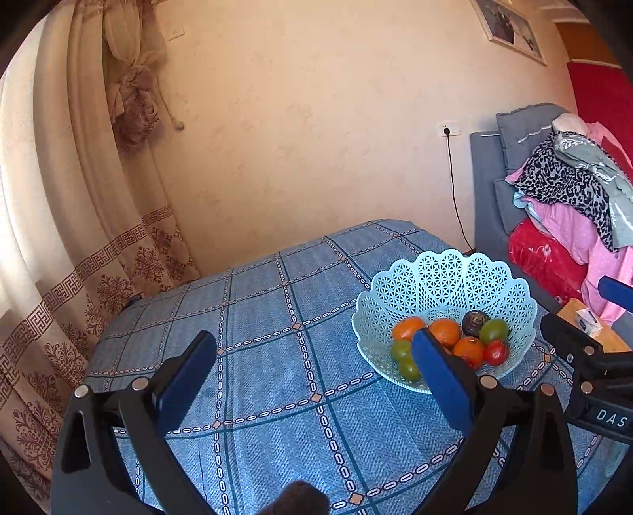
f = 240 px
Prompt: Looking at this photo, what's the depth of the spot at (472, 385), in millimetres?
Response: 62 millimetres from the camera.

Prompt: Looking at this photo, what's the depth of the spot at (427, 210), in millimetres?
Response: 1269 millimetres from the camera.

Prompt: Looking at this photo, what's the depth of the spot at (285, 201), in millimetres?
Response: 1119 millimetres from the camera.

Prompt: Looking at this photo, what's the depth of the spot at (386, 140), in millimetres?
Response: 1074 millimetres from the camera.

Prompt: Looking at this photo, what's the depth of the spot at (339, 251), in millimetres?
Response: 510 millimetres from the camera.

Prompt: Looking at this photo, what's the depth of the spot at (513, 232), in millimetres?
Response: 1049 millimetres from the camera.

